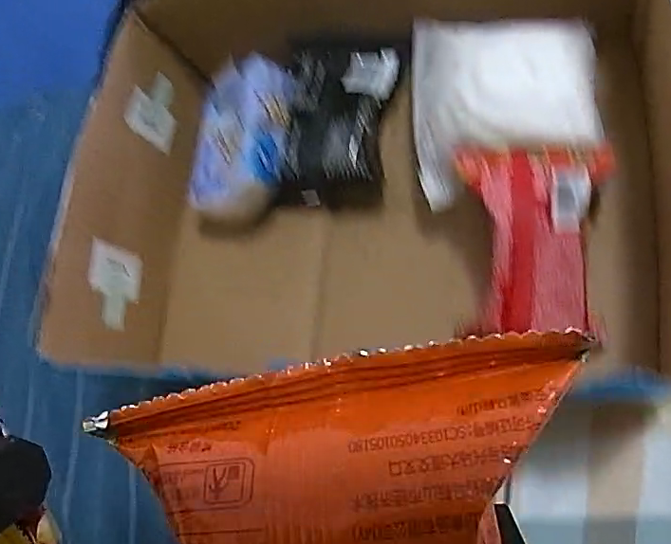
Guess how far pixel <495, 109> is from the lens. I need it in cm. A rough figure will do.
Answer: 29
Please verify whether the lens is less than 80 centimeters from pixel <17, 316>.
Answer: yes
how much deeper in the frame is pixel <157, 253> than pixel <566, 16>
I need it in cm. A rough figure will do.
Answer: 7
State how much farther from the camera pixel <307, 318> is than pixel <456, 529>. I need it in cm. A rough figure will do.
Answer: 29
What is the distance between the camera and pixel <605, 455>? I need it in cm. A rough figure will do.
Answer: 27
